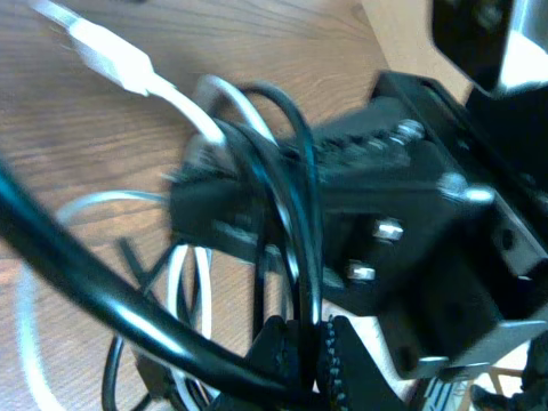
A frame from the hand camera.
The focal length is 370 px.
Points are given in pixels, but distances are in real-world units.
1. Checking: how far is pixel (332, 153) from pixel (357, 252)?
3.2 centimeters
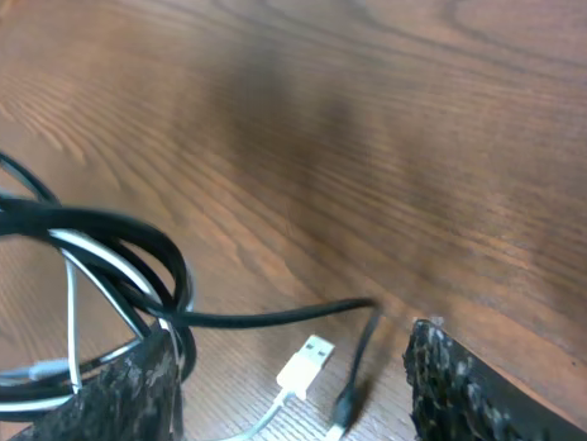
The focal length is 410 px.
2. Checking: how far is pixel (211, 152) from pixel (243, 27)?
14.4 centimeters
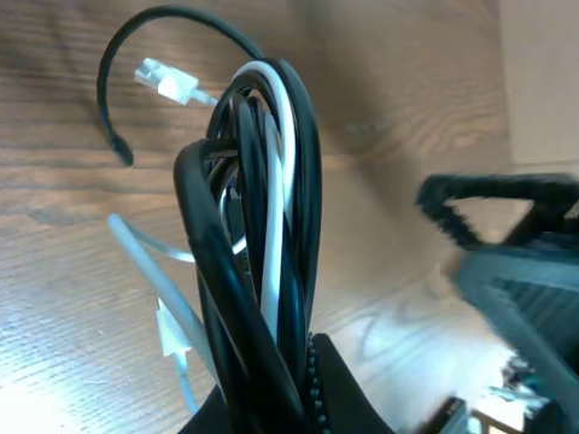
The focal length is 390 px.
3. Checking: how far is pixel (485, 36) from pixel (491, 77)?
7.5 centimeters
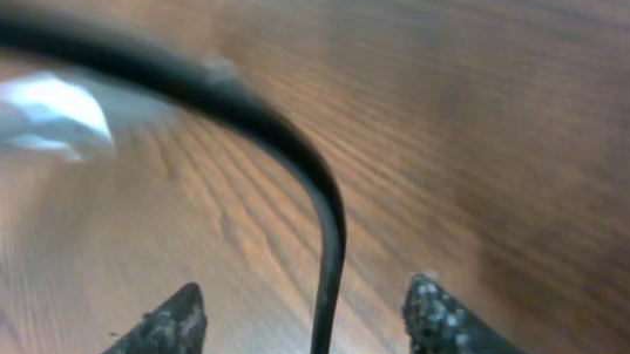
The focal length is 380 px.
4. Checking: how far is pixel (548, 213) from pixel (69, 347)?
31.6 centimeters
